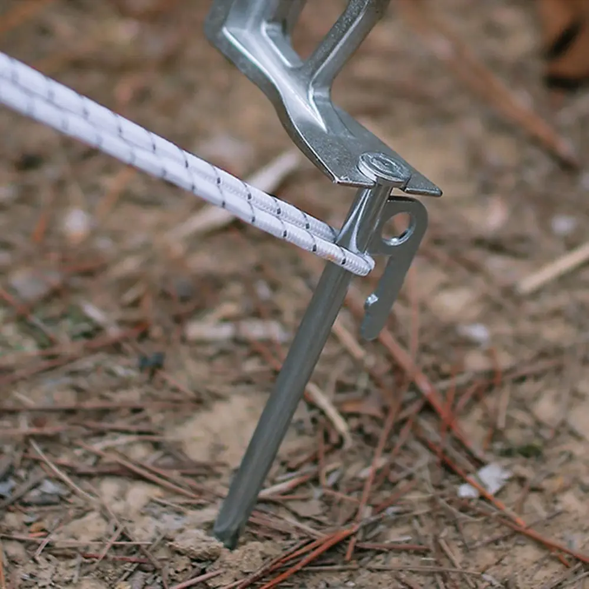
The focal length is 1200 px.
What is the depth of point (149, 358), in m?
0.589
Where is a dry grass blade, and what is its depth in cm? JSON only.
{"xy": [62, 474], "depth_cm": 51.3}
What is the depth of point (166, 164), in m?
0.410
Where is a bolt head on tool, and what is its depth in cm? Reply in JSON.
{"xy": [384, 169], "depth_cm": 42.9}
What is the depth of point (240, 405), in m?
0.575
